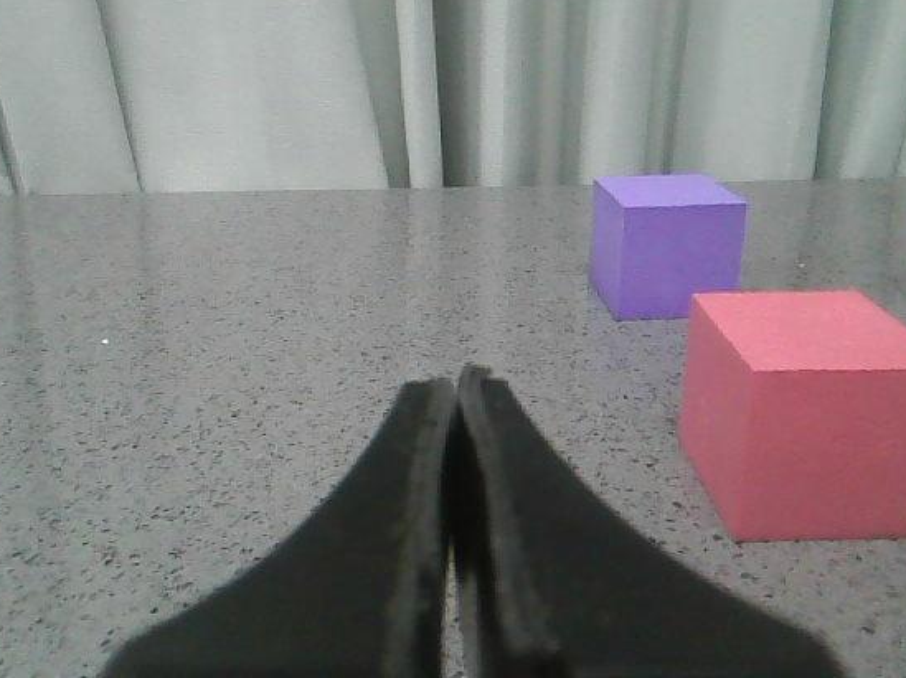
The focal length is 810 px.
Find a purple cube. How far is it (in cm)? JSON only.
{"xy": [669, 231], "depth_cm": 39.2}
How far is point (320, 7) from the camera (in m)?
0.607
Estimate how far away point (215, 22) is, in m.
0.610
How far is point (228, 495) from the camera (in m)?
0.274
